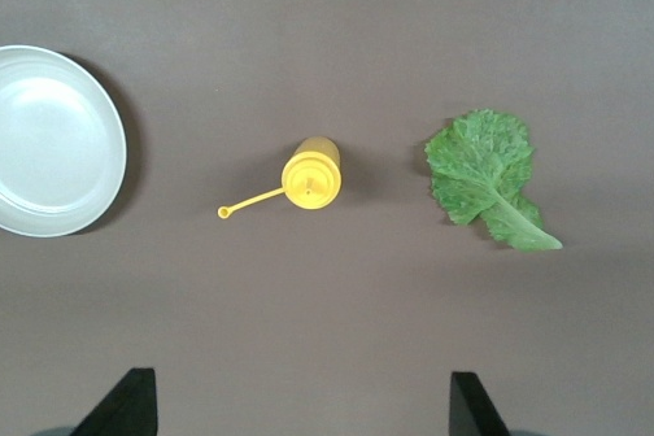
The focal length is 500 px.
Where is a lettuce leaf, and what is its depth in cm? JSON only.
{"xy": [480, 156], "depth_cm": 52.3}
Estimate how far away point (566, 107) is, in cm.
52.9
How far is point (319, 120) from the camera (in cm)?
53.4
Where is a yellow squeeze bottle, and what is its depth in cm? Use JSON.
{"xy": [313, 169], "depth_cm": 39.3}
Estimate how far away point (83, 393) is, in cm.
60.5
